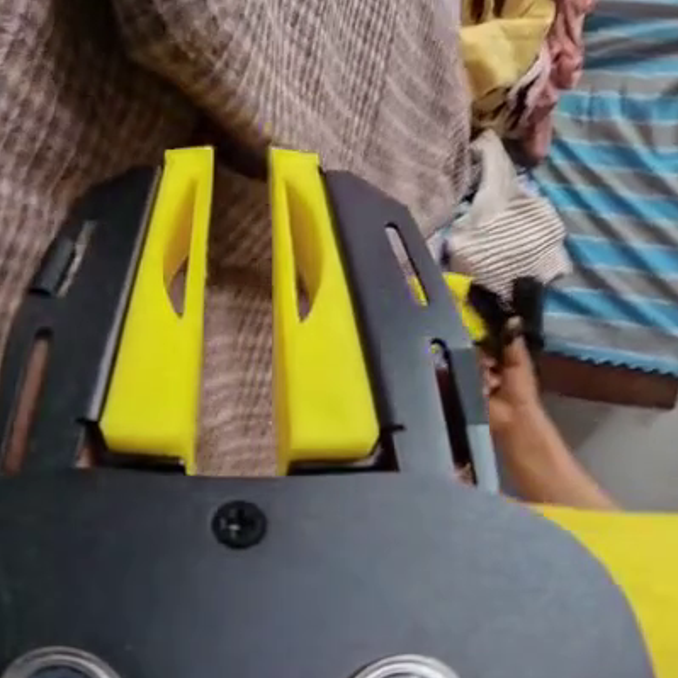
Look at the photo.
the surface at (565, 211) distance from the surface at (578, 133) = 21 cm.
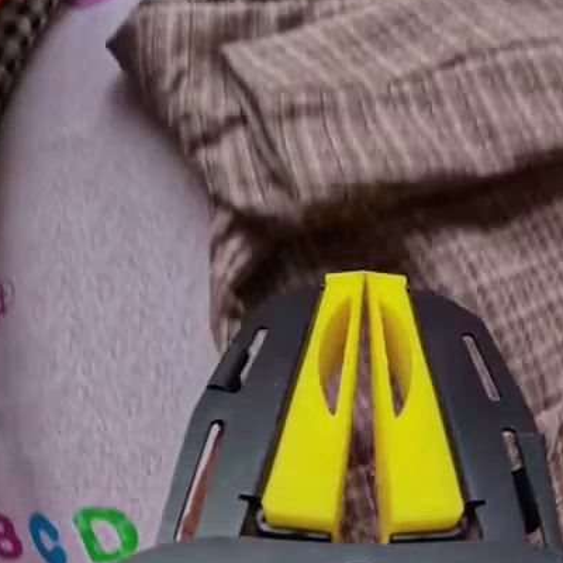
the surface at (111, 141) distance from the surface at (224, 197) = 12 cm.
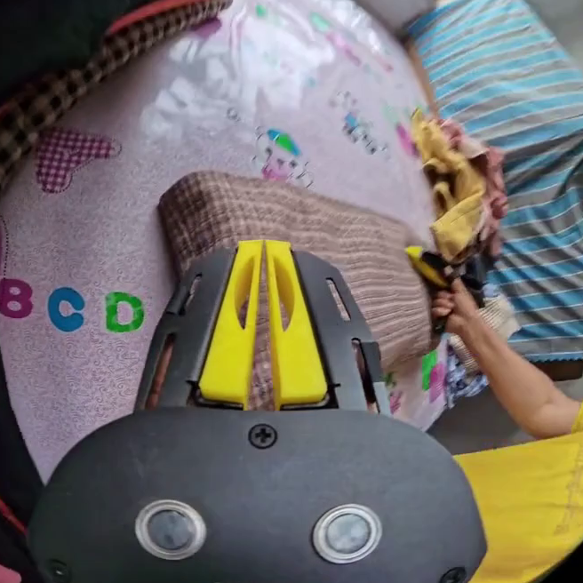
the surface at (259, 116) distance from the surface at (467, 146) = 81 cm.
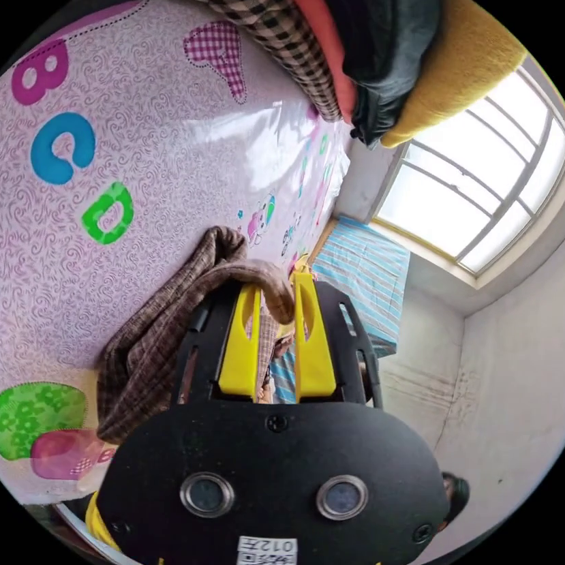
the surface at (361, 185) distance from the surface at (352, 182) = 10 cm.
